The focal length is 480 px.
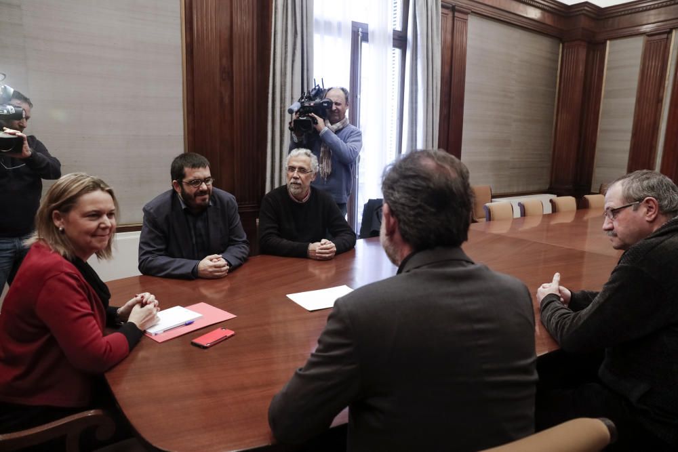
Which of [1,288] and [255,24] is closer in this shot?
[1,288]

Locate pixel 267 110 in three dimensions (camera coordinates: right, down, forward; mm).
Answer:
(-580, -940, 3926)

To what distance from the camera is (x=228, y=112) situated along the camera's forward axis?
12.4 feet

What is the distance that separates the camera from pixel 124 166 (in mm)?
3418

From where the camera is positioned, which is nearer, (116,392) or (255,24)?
(116,392)

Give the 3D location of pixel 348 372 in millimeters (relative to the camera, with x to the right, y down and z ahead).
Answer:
(17, 259, 858)

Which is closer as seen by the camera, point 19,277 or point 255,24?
point 19,277

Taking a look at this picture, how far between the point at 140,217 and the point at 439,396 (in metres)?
3.15

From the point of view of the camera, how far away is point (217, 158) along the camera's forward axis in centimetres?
378

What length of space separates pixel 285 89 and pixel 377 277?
7.51 feet

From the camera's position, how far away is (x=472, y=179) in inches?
231

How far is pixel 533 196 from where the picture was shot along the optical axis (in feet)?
22.2

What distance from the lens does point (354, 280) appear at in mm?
2076

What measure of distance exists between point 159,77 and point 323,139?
1260 mm

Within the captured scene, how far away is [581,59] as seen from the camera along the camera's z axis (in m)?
6.53

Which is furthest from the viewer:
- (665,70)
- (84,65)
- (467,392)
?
(665,70)

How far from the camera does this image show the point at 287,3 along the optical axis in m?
3.83

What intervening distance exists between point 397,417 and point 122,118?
3153 mm

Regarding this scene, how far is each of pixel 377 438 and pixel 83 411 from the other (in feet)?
3.04

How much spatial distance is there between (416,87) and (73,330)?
4.24 meters

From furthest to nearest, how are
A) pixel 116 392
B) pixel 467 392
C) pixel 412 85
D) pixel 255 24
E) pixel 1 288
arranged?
1. pixel 412 85
2. pixel 255 24
3. pixel 1 288
4. pixel 116 392
5. pixel 467 392

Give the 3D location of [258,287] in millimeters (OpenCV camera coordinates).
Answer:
(-324, 249, 1955)

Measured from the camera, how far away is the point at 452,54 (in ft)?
17.6
